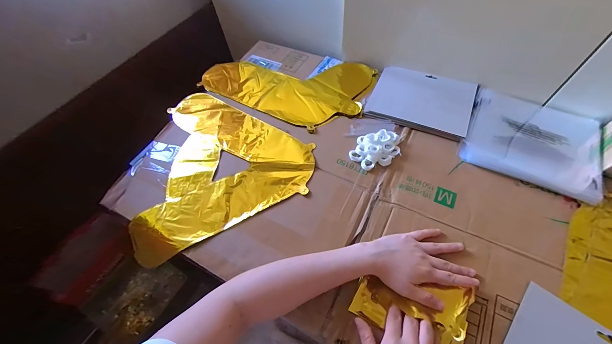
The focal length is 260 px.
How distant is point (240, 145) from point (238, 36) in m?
0.624

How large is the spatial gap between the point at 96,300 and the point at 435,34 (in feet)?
4.224

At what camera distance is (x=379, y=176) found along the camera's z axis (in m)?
0.494

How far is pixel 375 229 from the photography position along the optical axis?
1.455 feet

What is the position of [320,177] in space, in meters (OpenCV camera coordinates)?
(0.028, 0.011, 0.500)

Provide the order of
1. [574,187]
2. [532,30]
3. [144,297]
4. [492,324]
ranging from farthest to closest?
[144,297]
[532,30]
[574,187]
[492,324]

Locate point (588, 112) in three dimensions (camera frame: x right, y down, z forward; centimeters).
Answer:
(56.9, -12.1, 52.5)

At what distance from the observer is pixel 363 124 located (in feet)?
1.836

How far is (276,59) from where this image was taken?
730 mm

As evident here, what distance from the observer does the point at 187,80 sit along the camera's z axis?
796 millimetres

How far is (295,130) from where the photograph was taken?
1.856 ft

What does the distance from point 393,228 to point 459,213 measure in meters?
0.115

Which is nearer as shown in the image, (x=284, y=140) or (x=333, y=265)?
(x=333, y=265)

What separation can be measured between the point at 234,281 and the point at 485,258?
380 mm

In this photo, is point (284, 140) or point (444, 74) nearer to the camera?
point (284, 140)

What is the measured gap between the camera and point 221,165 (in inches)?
21.11

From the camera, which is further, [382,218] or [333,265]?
[382,218]

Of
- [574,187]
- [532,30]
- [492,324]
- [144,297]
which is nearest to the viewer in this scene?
[492,324]

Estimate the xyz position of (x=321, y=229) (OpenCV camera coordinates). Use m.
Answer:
(0.027, 0.100, 0.452)

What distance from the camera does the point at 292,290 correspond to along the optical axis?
0.356 metres

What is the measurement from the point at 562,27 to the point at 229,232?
0.743m

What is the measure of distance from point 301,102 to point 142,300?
0.893m

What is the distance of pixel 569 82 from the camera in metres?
0.510
